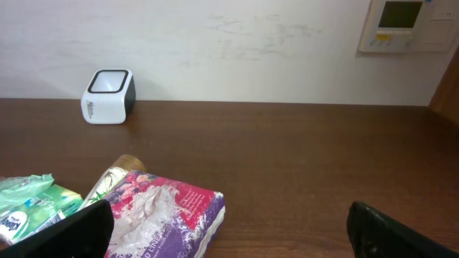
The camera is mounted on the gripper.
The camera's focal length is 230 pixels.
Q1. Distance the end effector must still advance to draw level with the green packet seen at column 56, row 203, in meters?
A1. Around 0.138 m.

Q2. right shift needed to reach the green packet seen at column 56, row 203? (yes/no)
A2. No.

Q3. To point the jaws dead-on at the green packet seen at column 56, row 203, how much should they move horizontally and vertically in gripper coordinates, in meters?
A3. Left: 0.204 m, down: 0.123 m.

